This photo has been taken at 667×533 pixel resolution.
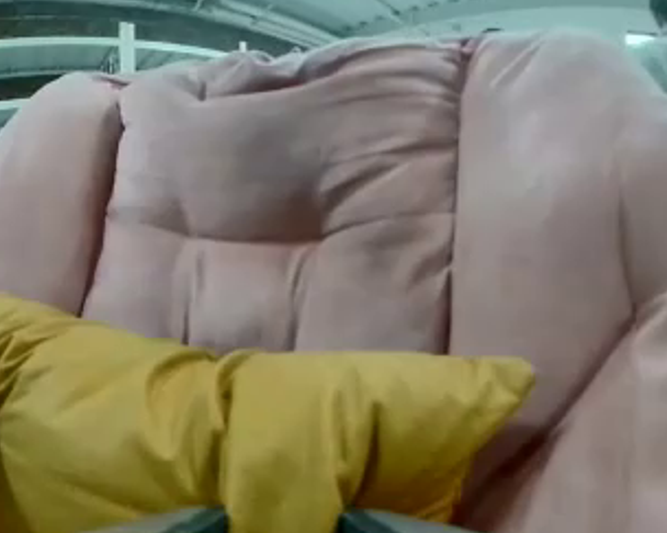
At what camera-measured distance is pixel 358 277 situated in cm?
25.4

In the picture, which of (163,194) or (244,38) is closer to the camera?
(163,194)

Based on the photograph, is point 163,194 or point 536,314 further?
point 163,194

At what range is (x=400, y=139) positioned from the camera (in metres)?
0.275

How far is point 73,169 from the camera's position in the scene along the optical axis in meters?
0.288

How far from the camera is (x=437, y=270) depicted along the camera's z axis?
24.7 centimetres

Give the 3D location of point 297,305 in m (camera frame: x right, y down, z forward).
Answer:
(-0.028, 0.031, 0.259)

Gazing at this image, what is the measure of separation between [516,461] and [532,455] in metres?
0.012

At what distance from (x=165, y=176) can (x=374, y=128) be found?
0.192 meters

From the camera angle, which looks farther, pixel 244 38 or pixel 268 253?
pixel 244 38

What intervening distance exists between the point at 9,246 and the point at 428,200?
37.1cm

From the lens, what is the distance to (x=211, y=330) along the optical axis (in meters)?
0.260

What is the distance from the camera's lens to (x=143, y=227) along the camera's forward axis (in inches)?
11.69

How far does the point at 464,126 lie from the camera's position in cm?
28.2

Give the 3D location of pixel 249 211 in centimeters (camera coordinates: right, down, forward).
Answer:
(-7.3, -5.0, 28.9)

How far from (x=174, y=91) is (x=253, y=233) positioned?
175 mm

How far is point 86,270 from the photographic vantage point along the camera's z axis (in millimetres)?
288

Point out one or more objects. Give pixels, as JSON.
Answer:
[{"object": "pillow", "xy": [275, 503]}]
